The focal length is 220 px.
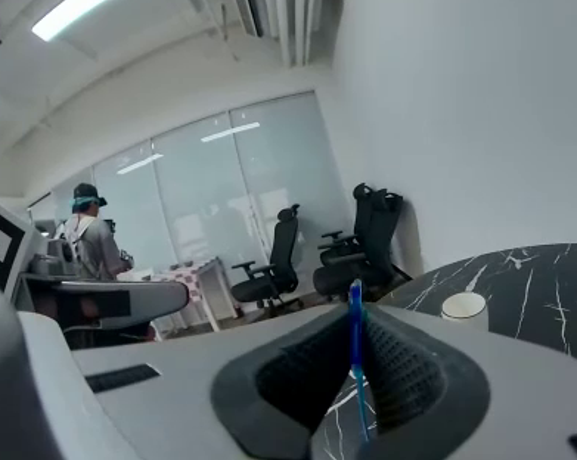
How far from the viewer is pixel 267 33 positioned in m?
2.006

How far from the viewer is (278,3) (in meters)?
1.471

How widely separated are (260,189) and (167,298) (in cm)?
259.2

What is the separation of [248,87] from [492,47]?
109.75 inches

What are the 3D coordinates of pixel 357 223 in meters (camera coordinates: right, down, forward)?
(0.766, -0.063, 2.429)

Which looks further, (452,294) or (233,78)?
(233,78)

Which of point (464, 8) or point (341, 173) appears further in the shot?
point (341, 173)

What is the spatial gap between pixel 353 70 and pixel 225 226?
2257 millimetres

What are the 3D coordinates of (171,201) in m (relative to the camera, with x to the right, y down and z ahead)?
(-1.508, -0.329, 2.888)

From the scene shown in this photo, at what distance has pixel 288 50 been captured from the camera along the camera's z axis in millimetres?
2157

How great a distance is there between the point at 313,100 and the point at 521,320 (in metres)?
2.881

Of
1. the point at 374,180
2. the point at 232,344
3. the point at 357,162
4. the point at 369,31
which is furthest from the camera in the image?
the point at 357,162

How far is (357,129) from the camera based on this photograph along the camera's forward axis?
6.941 ft

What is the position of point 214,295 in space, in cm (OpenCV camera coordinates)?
(-92.9, 81.4, 287.4)

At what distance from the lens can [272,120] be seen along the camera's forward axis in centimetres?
260.9

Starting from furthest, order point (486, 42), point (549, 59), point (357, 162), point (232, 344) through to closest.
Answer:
1. point (357, 162)
2. point (486, 42)
3. point (549, 59)
4. point (232, 344)

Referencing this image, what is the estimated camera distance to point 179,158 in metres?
2.804

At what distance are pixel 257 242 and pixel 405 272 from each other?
1.722 metres

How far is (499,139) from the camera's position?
0.509 meters

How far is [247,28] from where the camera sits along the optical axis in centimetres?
194.2

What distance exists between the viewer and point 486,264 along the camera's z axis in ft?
1.642

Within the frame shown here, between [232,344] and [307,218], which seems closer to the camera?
[232,344]

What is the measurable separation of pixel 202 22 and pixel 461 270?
3676 millimetres
